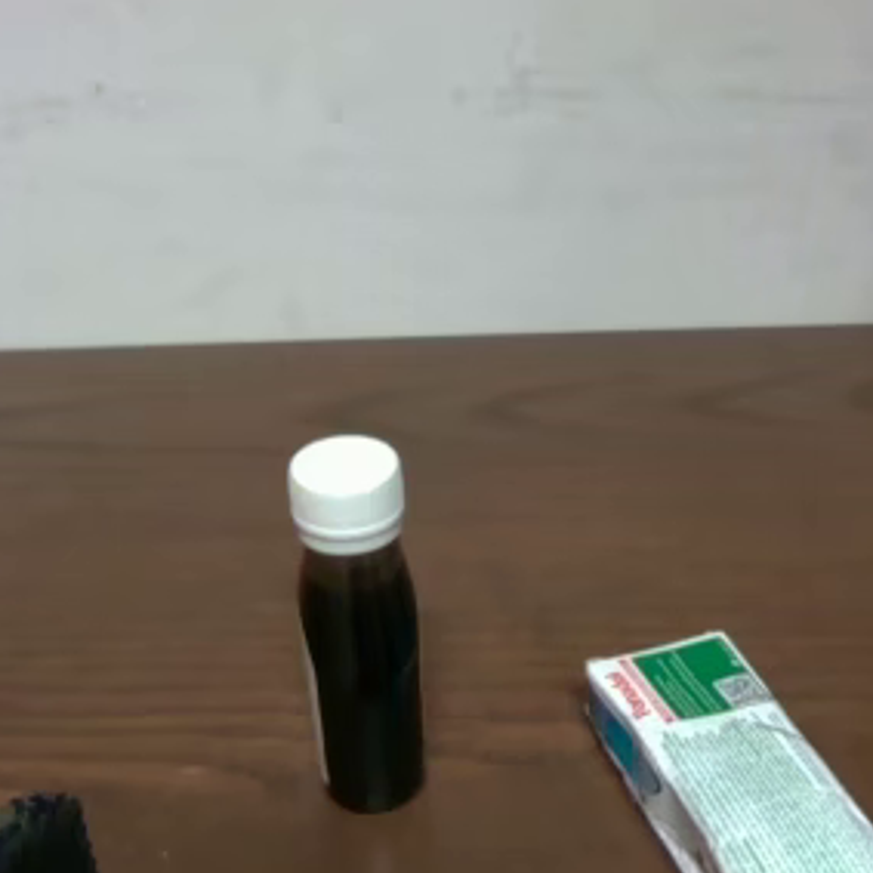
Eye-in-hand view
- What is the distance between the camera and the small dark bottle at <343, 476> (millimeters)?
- It's about 258 millimeters away.
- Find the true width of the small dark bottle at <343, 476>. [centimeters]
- 3 centimeters or so.
